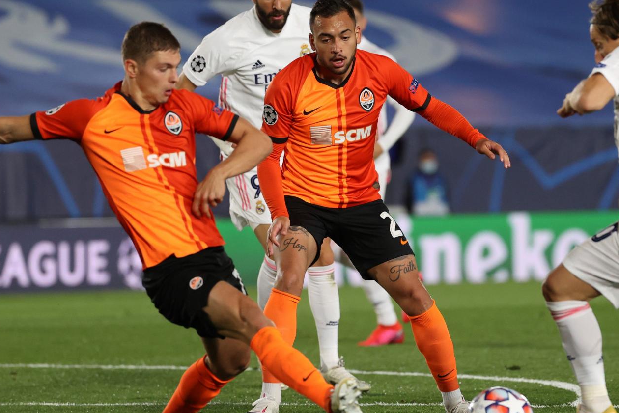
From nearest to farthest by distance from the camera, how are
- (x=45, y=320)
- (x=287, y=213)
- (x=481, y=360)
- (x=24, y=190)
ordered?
(x=287, y=213)
(x=481, y=360)
(x=45, y=320)
(x=24, y=190)

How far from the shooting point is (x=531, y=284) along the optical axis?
112 ft

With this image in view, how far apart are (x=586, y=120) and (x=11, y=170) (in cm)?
1242

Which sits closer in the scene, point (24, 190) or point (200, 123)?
point (200, 123)

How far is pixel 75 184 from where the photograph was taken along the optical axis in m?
36.7

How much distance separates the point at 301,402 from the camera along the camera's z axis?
1540 centimetres

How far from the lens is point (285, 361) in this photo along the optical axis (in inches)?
424

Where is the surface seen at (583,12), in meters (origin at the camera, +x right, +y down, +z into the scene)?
(4.86, -3.45, 49.97)

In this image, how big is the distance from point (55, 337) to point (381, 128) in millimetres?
5389

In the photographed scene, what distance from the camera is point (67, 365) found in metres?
19.6

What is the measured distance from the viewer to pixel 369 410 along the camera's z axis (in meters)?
14.4

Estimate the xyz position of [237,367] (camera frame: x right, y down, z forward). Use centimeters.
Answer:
(-30, 67, 1176)

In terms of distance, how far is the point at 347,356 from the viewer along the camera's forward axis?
20.2 m

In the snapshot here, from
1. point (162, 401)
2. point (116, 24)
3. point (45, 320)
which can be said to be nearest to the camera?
point (162, 401)

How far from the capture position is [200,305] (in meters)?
11.1

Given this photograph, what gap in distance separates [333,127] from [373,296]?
8.37m

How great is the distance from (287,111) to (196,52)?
2.84 metres

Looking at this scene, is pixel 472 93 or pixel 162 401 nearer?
pixel 162 401

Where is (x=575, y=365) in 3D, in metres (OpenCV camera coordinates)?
(1.13, 0.67, 11.96)

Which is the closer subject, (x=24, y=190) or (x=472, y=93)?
(x=24, y=190)

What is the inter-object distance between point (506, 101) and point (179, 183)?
3613 centimetres

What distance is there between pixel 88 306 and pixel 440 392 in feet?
49.5

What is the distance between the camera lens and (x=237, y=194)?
1672cm
